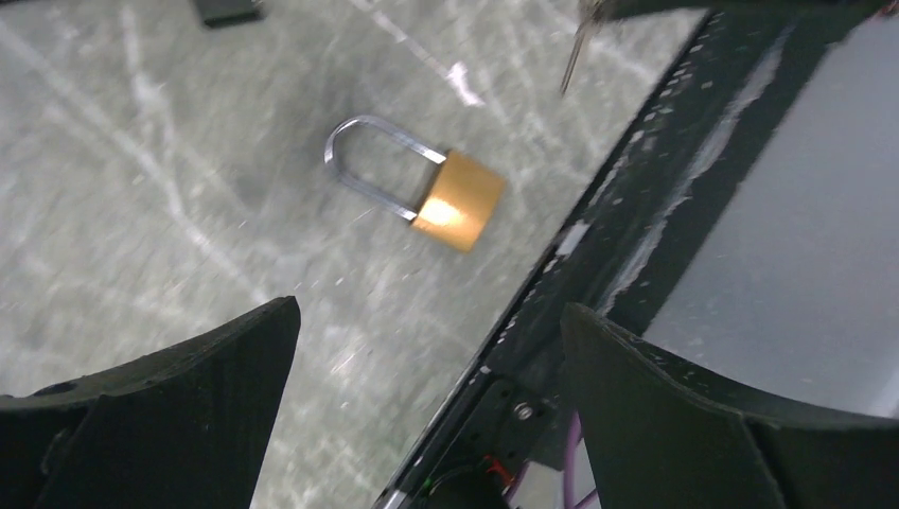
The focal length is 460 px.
lateral delta fingertips to the padlock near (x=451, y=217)
right: 0.7 cm
How far is the padlock beyond where the jaws currently end, along the gripper axis?
A) 12.7 cm
B) 3.2 cm
C) 6.3 cm
A) 12.7 cm
